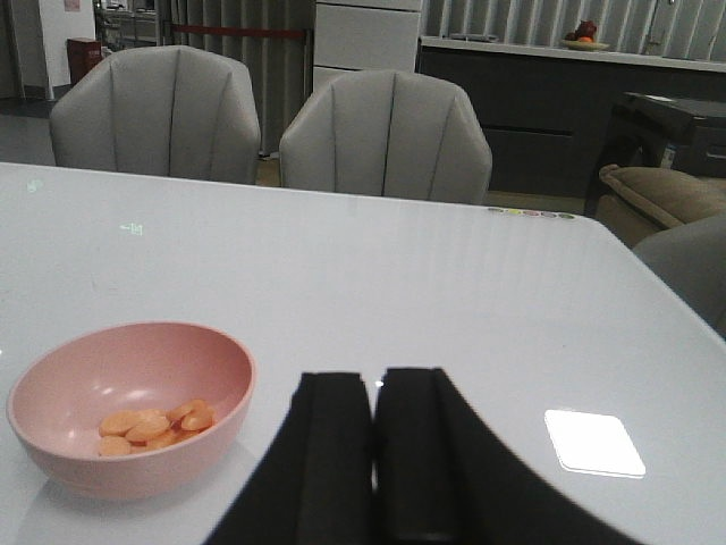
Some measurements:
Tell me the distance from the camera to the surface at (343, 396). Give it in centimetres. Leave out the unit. 10.7
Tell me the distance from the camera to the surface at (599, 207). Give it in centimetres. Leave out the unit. 155.3
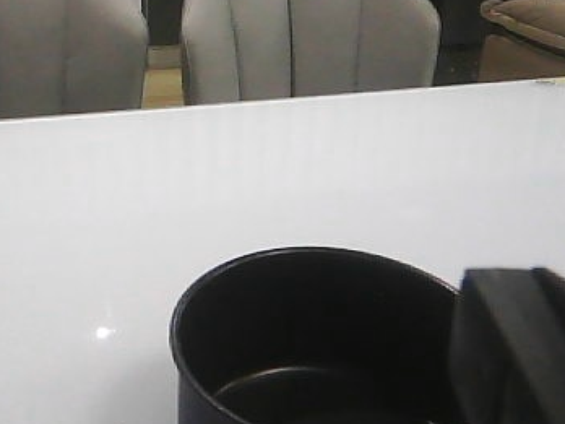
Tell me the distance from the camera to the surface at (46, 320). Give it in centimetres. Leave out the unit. 55.4
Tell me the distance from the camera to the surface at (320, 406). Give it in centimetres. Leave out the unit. 50.2
